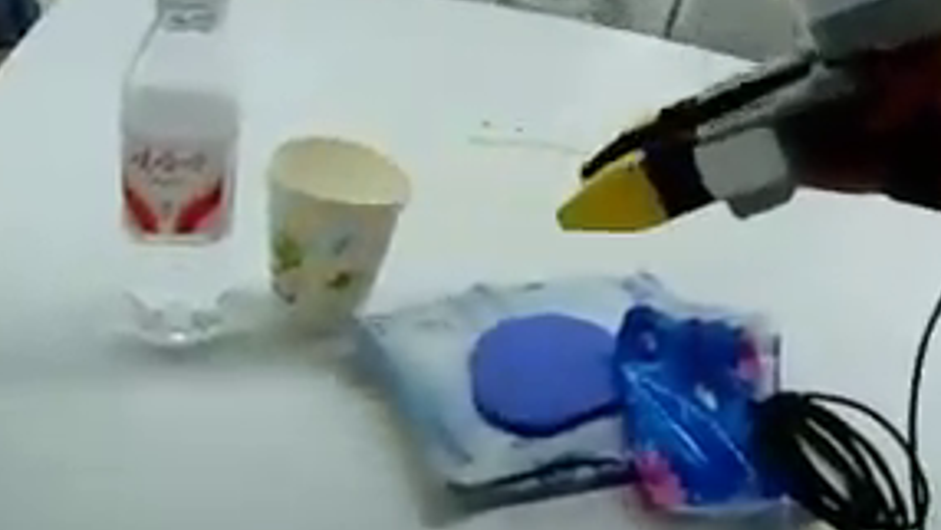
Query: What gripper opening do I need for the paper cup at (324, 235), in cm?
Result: About 5.8 centimeters.
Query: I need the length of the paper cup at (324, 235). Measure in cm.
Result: About 9.2 centimeters.
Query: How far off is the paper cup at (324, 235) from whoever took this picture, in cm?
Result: About 30.8 centimeters.
